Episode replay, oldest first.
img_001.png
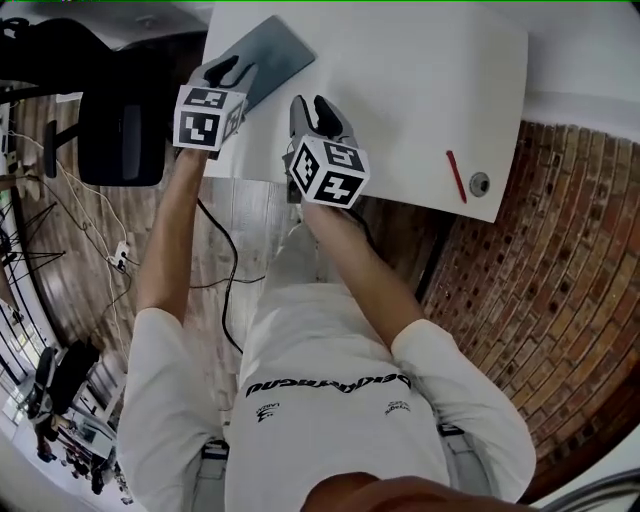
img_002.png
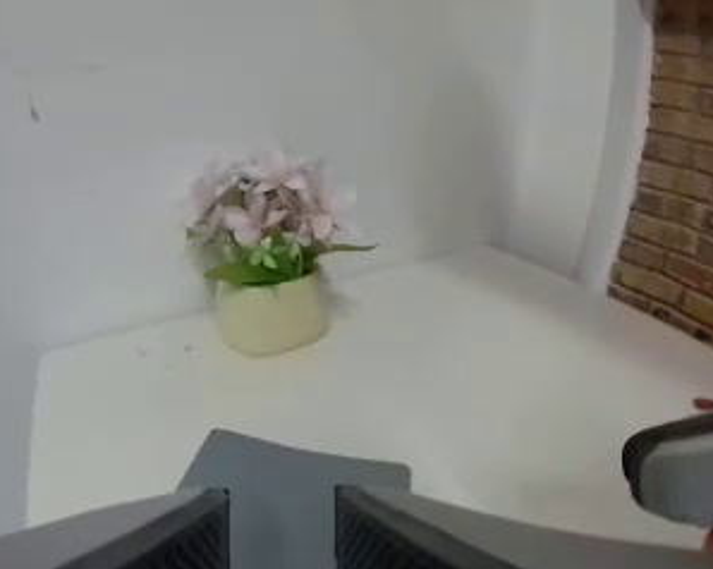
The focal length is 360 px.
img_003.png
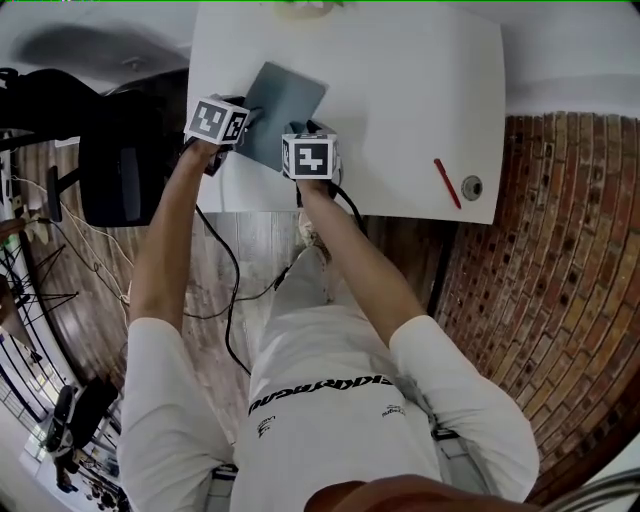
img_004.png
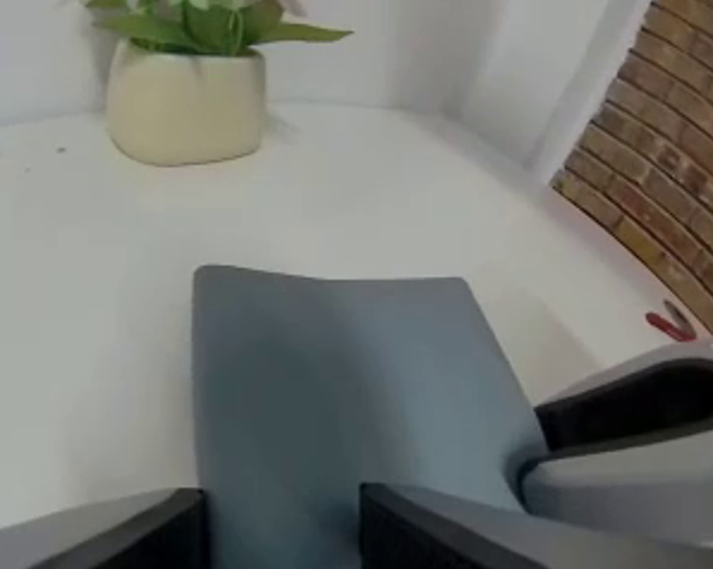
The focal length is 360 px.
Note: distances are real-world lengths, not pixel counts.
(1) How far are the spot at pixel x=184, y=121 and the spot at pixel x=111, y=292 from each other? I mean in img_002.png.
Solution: 216 millimeters
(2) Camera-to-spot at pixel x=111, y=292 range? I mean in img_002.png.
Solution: 356 millimeters
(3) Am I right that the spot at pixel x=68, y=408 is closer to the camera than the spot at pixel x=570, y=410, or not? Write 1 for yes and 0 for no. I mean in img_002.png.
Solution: 1
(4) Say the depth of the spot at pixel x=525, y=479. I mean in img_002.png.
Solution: 255 millimeters
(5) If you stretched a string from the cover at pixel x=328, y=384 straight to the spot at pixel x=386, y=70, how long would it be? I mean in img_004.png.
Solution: 522 millimeters
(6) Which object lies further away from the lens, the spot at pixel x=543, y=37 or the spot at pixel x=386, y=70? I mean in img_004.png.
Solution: the spot at pixel x=543, y=37
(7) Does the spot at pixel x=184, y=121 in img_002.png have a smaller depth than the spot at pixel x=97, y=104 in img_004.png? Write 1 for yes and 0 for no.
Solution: 0
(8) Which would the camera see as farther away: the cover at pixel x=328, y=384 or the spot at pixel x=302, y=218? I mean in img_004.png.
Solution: the spot at pixel x=302, y=218
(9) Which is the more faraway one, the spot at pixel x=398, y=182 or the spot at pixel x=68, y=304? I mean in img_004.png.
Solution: the spot at pixel x=398, y=182
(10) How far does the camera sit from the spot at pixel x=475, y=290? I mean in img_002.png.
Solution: 568 millimeters
